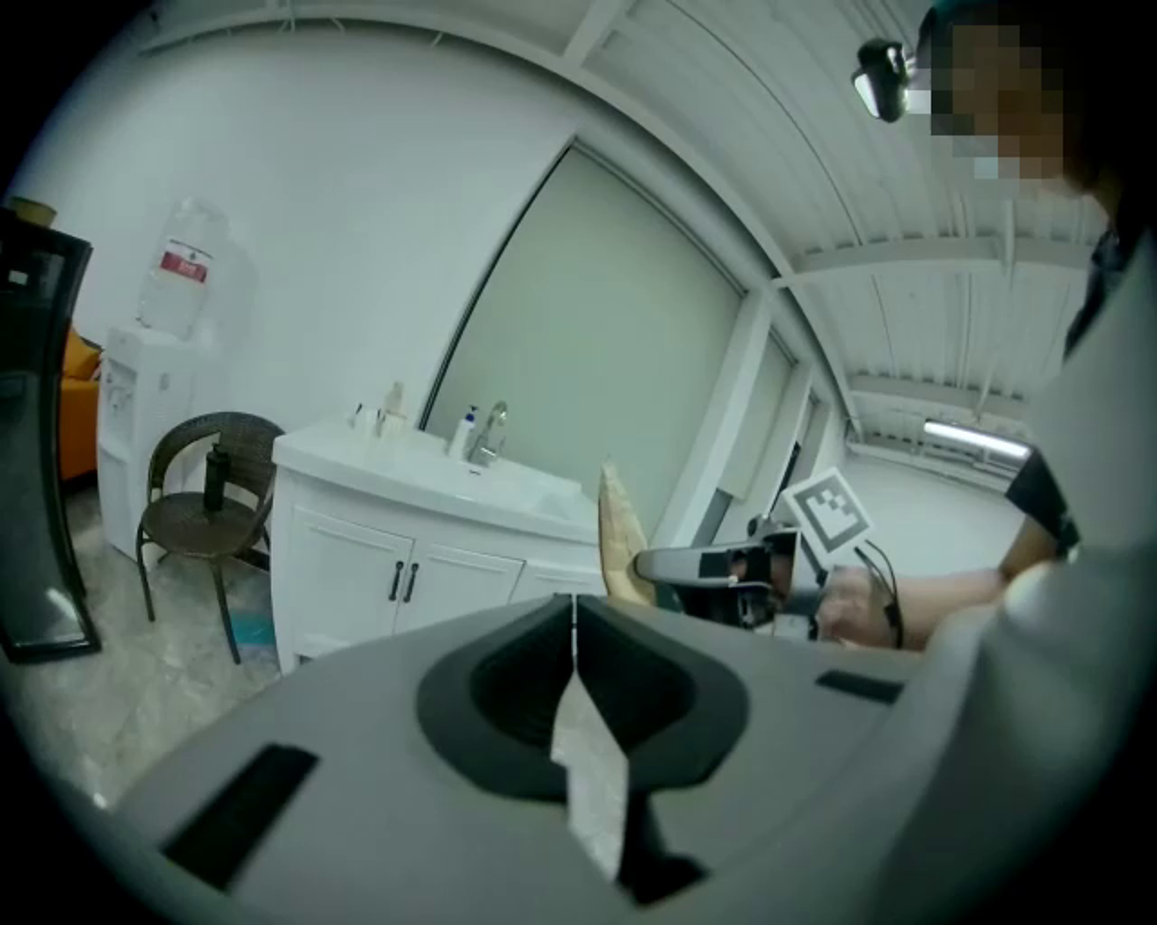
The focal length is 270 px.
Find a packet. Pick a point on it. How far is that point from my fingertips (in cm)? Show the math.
Where the fingertips would meet: pixel (597, 587), depth: about 11.0 cm
Packet: pixel (622, 535), depth: about 23.1 cm
Forward = object depth - fingertip depth = 23.1 - 11.0 = 12.1 cm
Right of the fingertips: about 3.0 cm
Down from the fingertips: about 1.1 cm
Distance = sqrt(forward^2 + right^2 + down^2) = sqrt(12.1^2 + 3.0^2 + 1.1^2) = 12.5 cm
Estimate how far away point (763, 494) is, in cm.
220.2
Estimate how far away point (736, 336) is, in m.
1.70
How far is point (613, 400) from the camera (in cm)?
141.8
